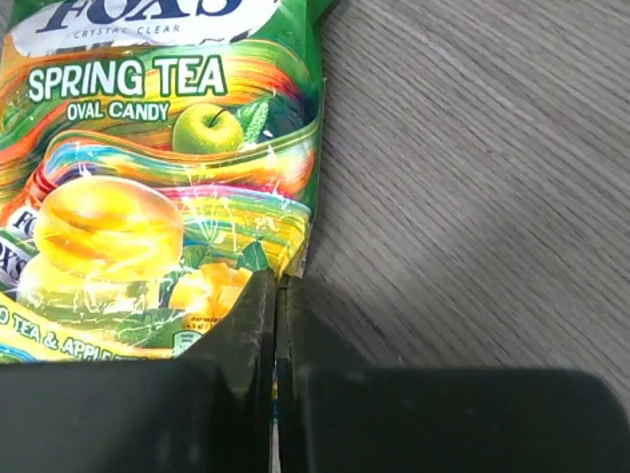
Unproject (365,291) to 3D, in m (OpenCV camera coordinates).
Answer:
(0.014, 0.016, 0.148)

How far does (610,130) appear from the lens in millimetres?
131

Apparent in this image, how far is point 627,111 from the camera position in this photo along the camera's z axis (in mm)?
130

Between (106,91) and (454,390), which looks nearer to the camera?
(454,390)

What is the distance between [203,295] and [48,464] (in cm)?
11.8

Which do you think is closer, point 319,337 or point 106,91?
point 319,337

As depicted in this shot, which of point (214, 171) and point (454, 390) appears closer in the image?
point (454, 390)

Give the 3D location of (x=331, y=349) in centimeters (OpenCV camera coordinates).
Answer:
(0.3, 1.9, 9.1)

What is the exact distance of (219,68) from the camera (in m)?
0.147

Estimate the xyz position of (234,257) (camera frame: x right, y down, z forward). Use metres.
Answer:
(-0.023, 0.006, 0.146)

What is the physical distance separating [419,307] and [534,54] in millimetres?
74

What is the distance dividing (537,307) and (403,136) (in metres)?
0.058

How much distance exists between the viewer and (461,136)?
14.5 cm

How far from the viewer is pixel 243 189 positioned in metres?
0.146

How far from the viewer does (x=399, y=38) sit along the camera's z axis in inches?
6.17

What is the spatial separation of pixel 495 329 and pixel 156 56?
12.2cm

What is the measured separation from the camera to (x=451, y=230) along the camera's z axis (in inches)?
5.59

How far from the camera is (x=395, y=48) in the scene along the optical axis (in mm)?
157

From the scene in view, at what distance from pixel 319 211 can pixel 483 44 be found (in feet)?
0.216

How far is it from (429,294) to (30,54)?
0.483 feet

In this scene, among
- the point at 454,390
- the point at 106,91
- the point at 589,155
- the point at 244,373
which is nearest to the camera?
the point at 454,390

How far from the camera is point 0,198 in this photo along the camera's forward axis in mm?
165

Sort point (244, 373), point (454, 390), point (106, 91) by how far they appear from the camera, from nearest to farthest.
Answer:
point (454, 390) → point (244, 373) → point (106, 91)
